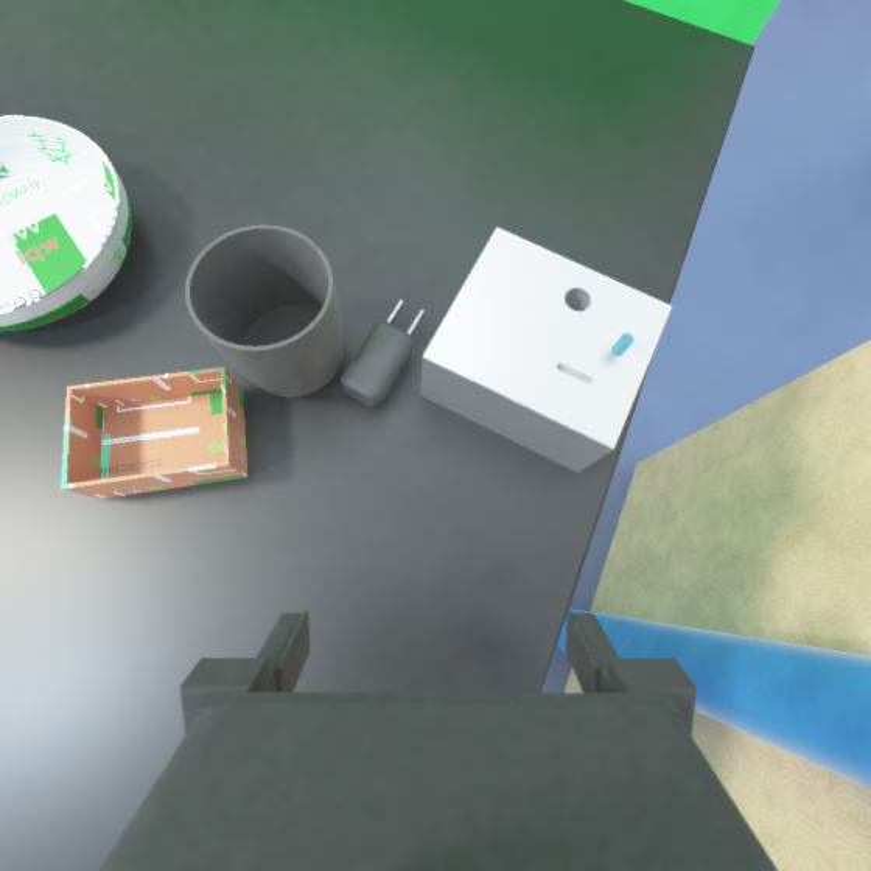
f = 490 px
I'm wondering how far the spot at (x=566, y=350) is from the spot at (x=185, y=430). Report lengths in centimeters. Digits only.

19.3

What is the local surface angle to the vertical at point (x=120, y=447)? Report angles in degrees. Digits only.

90

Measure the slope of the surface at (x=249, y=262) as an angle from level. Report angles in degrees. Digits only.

89

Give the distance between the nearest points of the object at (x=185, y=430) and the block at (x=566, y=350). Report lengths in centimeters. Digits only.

9.3

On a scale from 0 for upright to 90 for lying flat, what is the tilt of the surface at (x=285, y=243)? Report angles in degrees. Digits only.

0

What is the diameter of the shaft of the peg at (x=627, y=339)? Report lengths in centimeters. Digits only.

0.6

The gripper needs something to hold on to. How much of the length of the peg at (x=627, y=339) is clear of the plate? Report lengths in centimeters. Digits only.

1.1

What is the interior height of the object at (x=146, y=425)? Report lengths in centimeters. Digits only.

2.5

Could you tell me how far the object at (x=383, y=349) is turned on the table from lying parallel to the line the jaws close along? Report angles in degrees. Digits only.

62

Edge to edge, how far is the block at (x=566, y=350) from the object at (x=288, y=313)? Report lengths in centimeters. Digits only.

4.3

